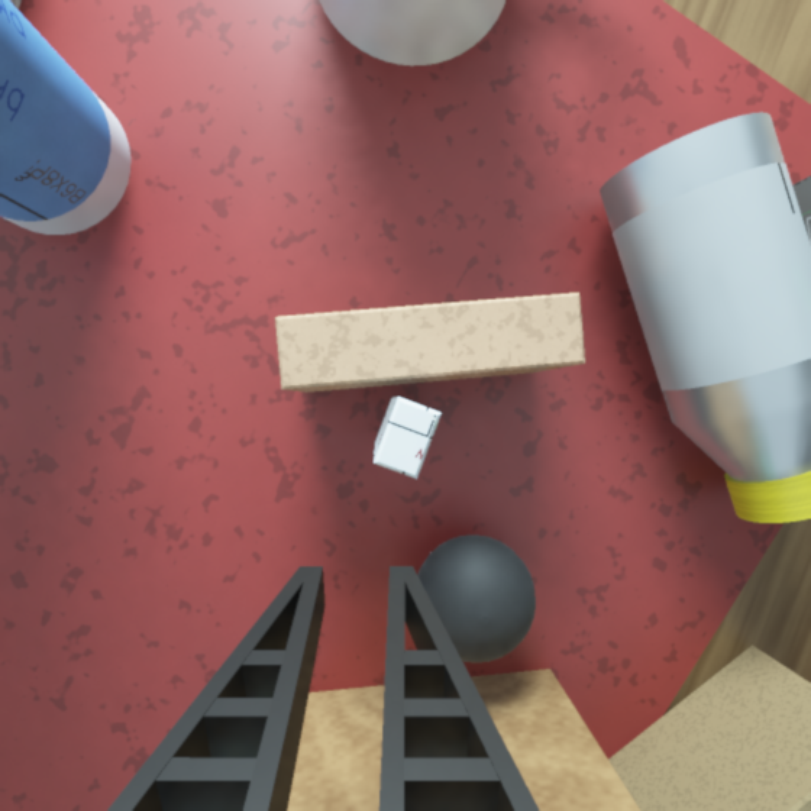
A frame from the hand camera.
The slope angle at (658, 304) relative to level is 76°.
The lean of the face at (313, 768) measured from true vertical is 0°.
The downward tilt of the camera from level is 87°.
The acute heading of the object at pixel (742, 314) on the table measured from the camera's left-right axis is 72°.
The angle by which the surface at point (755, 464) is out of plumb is 34°.
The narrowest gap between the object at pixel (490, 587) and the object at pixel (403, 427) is 31 mm.
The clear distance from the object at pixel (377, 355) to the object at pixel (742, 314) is 29 mm.
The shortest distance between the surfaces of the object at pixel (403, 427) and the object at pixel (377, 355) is 5 mm.
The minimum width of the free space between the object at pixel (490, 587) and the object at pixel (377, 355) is 53 mm.
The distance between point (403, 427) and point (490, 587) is 63 mm.
